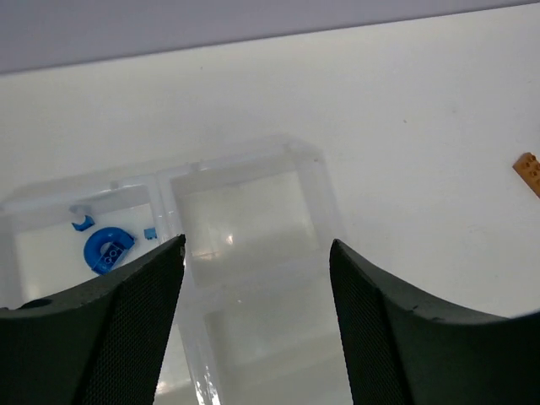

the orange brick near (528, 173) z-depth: 457 millimetres.
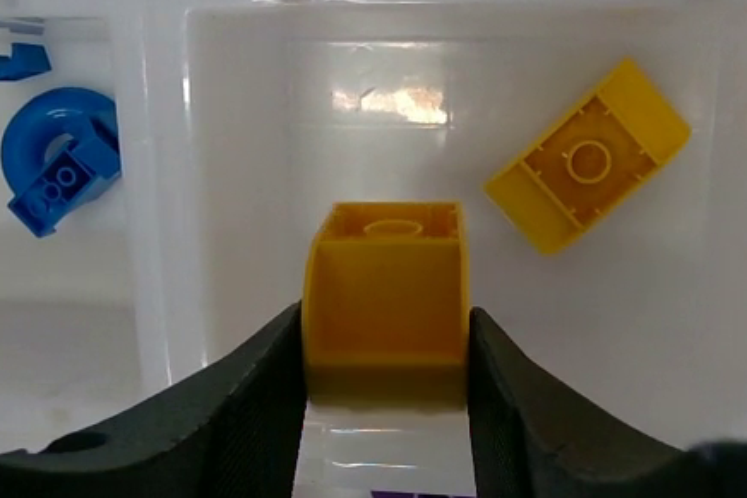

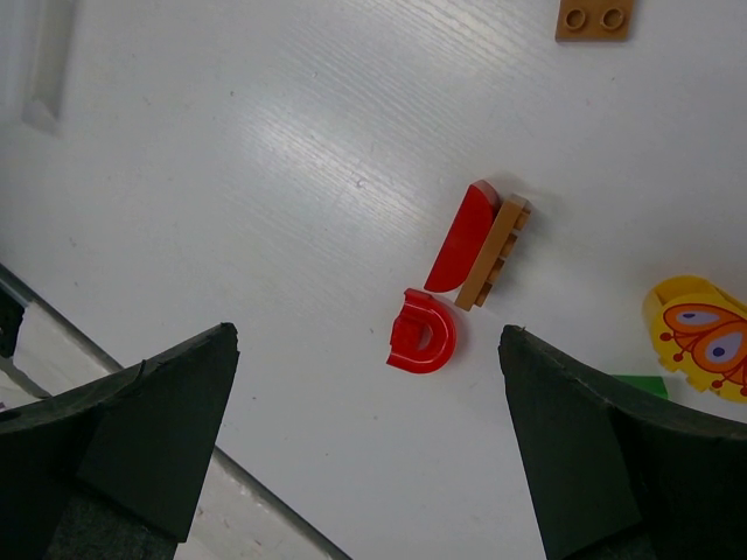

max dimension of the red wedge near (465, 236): 63 millimetres.
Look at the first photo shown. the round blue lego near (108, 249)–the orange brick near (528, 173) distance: 547 millimetres.
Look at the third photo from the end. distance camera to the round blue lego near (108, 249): 330 millimetres.
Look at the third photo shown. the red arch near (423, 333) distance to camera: 290 millimetres.
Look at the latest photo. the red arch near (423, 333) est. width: 40 millimetres.
